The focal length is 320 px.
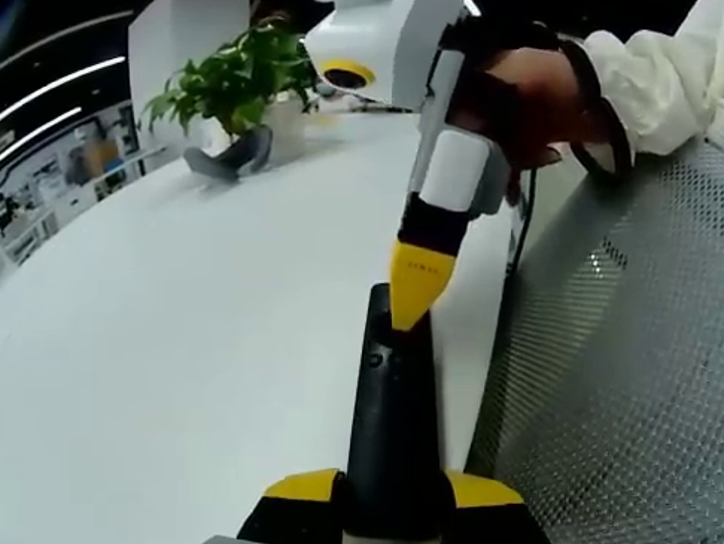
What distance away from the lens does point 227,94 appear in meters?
0.497

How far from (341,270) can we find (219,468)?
0.553 ft

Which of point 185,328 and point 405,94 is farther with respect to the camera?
point 185,328

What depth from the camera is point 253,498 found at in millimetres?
107

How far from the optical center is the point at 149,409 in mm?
149

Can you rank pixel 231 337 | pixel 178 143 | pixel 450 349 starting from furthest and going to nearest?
pixel 178 143
pixel 231 337
pixel 450 349

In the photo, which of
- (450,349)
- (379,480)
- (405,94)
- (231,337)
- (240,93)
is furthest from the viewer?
(240,93)

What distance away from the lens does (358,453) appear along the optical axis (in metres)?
0.111

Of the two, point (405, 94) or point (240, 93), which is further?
point (240, 93)

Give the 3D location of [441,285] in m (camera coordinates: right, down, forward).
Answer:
(0.033, 0.005, 0.130)

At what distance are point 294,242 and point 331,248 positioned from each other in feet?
0.137

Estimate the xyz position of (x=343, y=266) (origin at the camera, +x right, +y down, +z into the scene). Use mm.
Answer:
(-15, -5, 255)

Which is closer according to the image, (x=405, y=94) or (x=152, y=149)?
(x=405, y=94)

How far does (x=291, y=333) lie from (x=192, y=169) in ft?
1.442

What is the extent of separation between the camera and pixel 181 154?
7.197 feet

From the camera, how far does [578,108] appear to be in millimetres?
109

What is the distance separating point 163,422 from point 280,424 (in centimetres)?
7.7

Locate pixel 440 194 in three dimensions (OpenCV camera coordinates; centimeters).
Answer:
(2.8, -2.9, 11.1)

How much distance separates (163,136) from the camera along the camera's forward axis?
2.139 metres

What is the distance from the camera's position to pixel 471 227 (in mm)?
299

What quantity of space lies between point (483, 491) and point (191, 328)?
0.699 ft

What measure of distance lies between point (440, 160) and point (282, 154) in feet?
1.855

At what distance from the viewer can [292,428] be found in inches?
5.44
